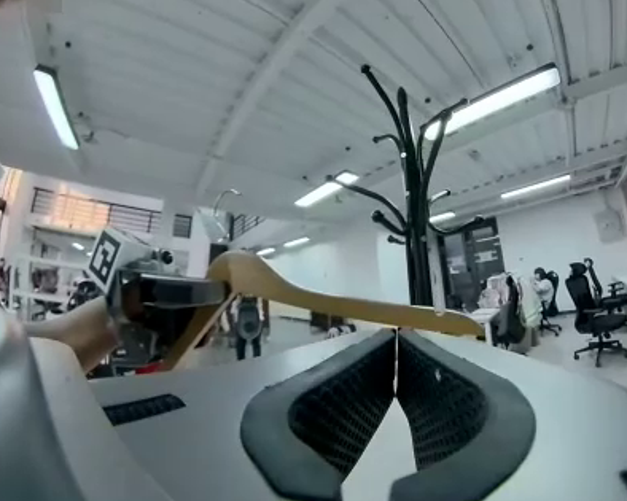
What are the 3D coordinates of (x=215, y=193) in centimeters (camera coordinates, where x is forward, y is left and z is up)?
(411.3, 169.5, 92.4)

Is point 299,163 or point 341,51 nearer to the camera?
point 341,51

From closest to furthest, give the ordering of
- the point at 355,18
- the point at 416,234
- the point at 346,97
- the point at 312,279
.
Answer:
the point at 416,234 < the point at 355,18 < the point at 346,97 < the point at 312,279

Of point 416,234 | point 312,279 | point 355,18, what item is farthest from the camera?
point 312,279

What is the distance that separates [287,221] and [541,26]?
15.613ft

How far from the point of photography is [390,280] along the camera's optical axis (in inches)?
177.20

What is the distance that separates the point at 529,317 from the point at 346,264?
353.9 cm

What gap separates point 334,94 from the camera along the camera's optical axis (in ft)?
6.19

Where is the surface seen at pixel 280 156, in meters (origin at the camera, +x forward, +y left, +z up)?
(3.049, 0.464, 1.196)

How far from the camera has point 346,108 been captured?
2058 millimetres

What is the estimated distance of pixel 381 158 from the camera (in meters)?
2.93

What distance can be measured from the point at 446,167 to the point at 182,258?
5.80m

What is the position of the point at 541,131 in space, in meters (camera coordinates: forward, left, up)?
(1.804, -2.723, 1.444)

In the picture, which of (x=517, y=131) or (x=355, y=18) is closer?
(x=355, y=18)

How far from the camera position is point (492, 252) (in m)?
4.13

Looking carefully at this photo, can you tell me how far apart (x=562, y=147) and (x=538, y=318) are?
2.54m

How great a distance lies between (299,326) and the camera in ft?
19.22

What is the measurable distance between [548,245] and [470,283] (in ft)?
7.89

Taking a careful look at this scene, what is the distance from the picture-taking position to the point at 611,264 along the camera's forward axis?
218.6 cm

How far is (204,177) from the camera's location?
332.4cm

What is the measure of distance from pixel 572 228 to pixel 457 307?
3207 millimetres

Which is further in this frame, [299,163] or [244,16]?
[299,163]

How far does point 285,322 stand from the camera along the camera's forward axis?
5.95 meters
